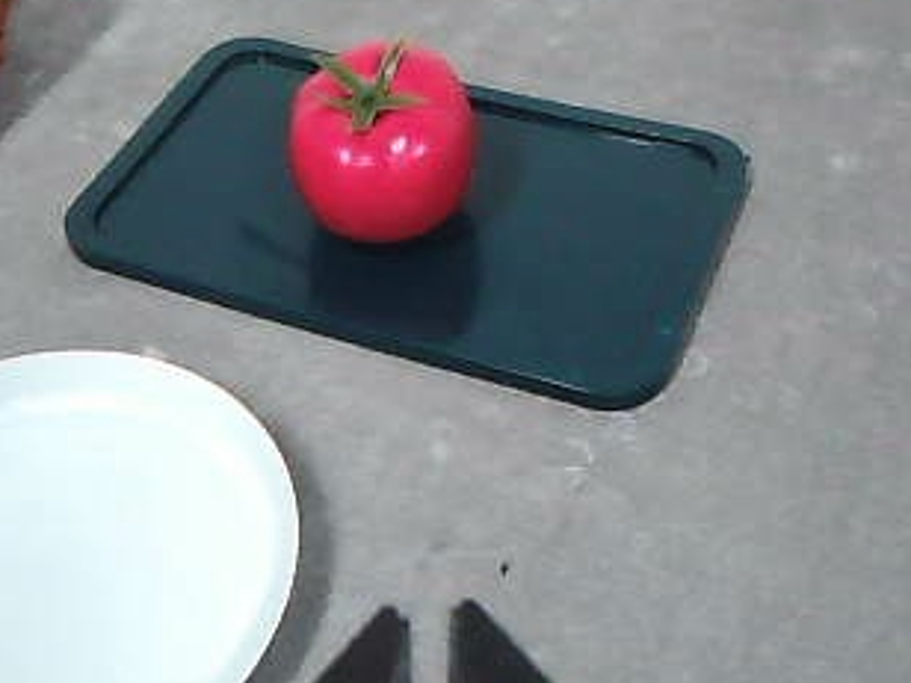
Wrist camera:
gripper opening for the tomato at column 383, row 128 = 7.2cm
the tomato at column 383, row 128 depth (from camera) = 51.3cm
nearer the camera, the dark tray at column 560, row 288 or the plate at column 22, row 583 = the plate
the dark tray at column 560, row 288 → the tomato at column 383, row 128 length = 9.5cm
